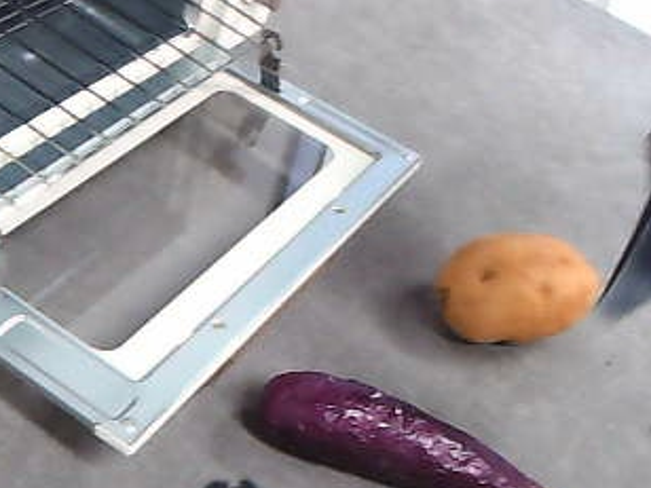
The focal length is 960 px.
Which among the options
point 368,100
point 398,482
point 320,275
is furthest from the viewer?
point 368,100

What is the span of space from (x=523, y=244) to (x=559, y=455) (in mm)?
119

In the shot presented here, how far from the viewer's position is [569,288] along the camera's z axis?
55.0 cm

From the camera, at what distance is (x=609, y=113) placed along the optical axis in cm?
80.3

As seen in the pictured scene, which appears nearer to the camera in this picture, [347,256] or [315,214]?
[315,214]

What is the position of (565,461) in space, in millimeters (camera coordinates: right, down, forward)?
(129, 118, 526)

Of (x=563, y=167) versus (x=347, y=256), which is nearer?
(x=347, y=256)

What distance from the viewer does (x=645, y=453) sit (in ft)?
1.80

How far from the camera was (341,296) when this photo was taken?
566 mm

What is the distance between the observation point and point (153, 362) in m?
0.43

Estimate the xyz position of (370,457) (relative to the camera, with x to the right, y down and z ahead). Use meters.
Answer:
(0.022, 0.103, 0.461)

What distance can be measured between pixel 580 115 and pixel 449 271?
11.34 inches

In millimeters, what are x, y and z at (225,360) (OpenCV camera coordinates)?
(-47, 55, 448)

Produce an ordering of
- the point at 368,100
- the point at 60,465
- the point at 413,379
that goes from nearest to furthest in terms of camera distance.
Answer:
1. the point at 60,465
2. the point at 413,379
3. the point at 368,100

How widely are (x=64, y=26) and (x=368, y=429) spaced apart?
350 millimetres

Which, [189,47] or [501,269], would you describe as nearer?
[501,269]

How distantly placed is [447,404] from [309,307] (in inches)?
3.71

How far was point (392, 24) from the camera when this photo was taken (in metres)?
0.80

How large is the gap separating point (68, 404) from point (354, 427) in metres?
0.14

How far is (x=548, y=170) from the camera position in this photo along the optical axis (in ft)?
2.37

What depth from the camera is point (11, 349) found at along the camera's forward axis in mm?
415

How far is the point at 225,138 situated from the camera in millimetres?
638

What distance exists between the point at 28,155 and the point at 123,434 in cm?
18.5
